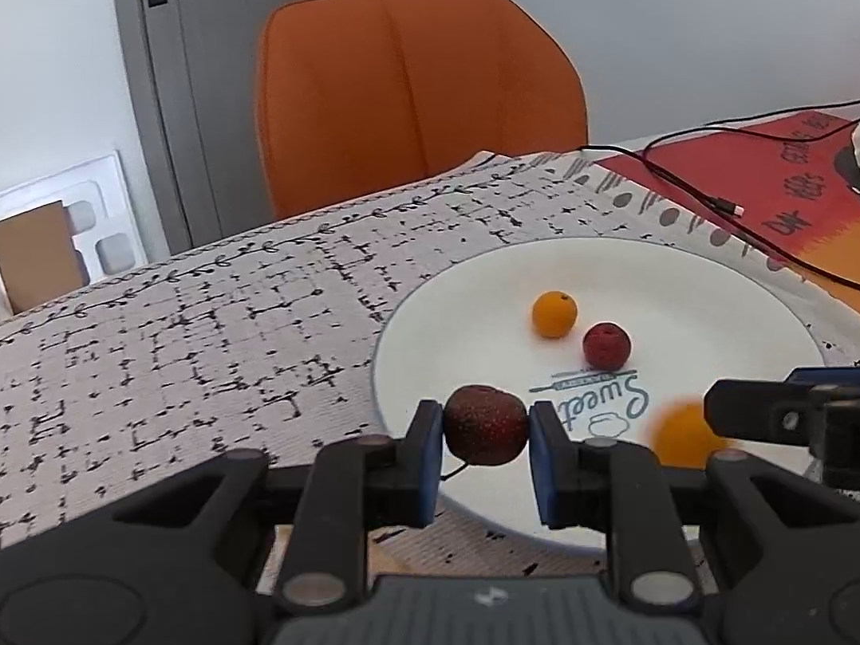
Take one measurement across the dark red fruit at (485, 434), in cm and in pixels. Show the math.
True size ≈ 2.0 cm
Opposite edges: (485, 385), (485, 466)
Size in the image = 466 - 385 = 81 px
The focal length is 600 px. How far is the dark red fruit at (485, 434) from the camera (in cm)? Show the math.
Distance from the camera = focal length · true size / size in the image = 600 · 2.0 / 81 = 14.8 cm
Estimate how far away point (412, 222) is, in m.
0.446
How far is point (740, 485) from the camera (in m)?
0.083
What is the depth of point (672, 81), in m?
1.019
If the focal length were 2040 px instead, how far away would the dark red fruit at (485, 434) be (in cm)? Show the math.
Distance from the camera = focal length · true size / size in the image = 2040 · 2.0 / 81 = 50.4 cm
